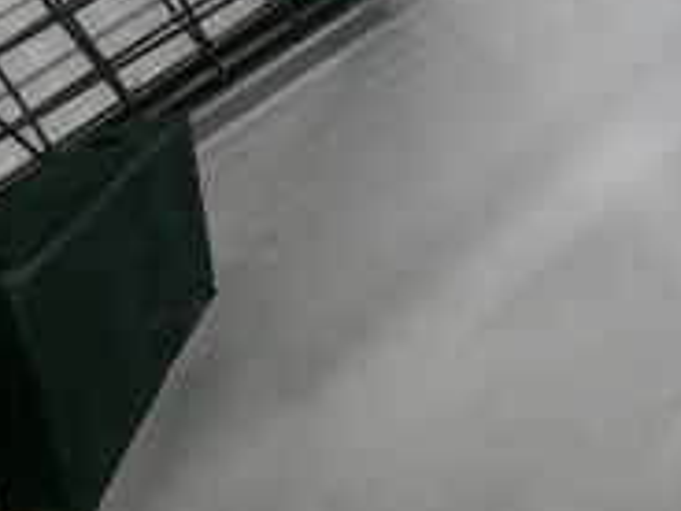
distance from camera to the surface at 634,168 - 118 millimeters
estimated depth of the surface at 508,61 - 125 millimeters
the surface at 420,186 distance from the surface at 590,42 - 37 millimeters
the surface at 305,20 camera range - 126 millimeters
